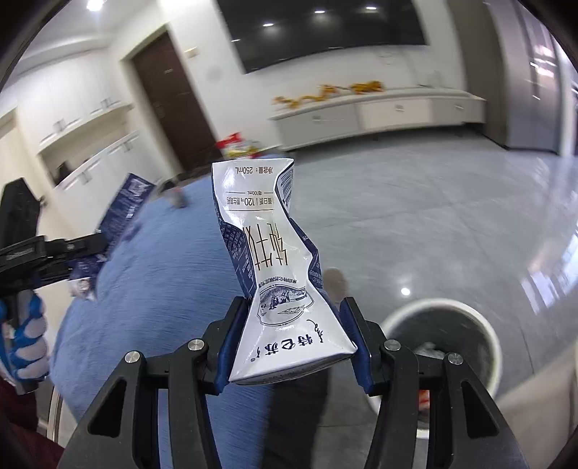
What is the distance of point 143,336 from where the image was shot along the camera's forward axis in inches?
8.28

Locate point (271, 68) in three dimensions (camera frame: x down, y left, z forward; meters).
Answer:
(-1.401, 0.176, 1.342)

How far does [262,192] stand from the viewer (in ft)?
0.36

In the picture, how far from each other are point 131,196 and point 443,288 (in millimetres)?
784

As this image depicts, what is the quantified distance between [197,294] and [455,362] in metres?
0.25

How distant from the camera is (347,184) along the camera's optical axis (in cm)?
119.1

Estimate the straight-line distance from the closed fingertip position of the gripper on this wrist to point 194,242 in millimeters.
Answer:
249

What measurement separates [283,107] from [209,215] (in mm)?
1548

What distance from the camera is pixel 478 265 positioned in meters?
0.58

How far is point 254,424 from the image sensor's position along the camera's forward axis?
0.13 m

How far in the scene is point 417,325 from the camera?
348mm

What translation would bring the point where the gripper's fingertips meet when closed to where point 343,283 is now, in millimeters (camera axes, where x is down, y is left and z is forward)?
(79, -150, 528)

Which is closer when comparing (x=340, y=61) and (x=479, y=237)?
(x=479, y=237)

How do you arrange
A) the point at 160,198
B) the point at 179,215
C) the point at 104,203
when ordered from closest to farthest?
the point at 179,215
the point at 160,198
the point at 104,203

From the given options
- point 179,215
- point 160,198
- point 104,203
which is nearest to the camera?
point 179,215

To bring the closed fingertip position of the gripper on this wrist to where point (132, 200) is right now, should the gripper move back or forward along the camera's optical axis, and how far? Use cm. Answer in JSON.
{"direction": "forward", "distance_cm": 3.3}

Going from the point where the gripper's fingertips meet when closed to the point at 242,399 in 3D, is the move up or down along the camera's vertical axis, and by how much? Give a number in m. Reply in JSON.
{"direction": "down", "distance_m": 0.084}

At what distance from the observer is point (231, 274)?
0.24m

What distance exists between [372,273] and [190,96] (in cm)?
267.4

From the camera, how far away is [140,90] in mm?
1767

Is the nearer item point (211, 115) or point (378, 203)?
point (378, 203)

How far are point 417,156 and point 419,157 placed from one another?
0.77 inches

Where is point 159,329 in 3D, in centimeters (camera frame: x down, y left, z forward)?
(9.8, 15.7, 21.2)

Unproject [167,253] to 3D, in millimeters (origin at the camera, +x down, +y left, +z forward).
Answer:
(14, 209, 327)

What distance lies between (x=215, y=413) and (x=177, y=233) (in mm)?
313

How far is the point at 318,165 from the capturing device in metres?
1.49

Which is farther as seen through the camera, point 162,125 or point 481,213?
point 162,125
